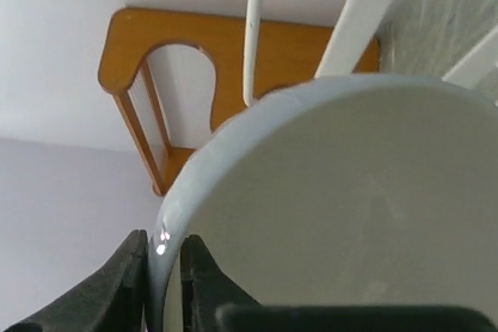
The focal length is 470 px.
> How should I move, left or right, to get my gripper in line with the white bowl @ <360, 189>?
right
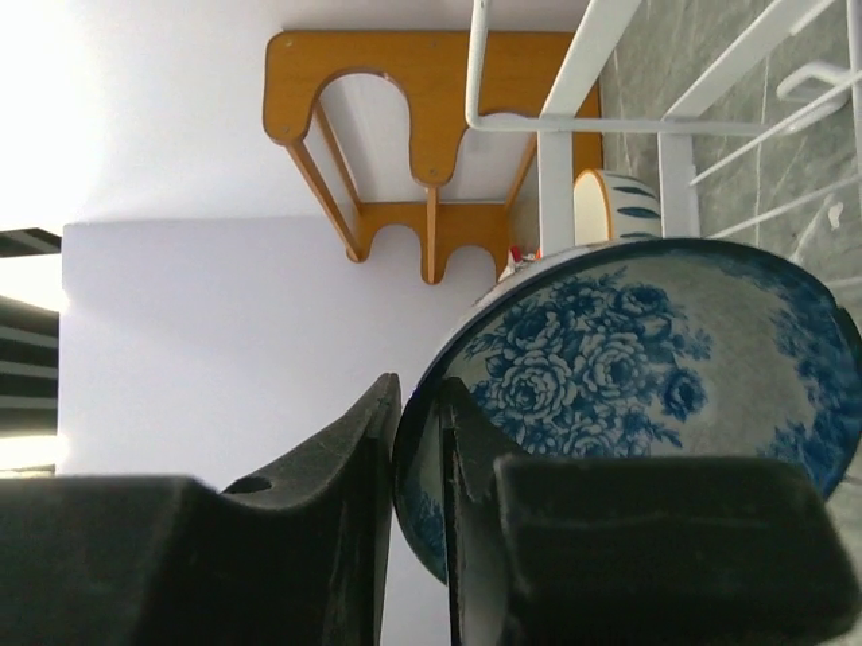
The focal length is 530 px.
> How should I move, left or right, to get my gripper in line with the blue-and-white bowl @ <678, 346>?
right
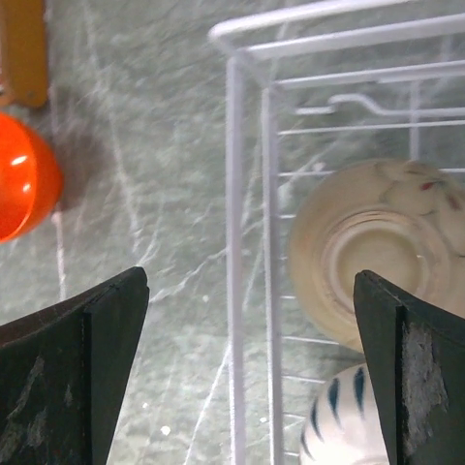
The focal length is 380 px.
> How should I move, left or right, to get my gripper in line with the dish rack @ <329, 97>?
right
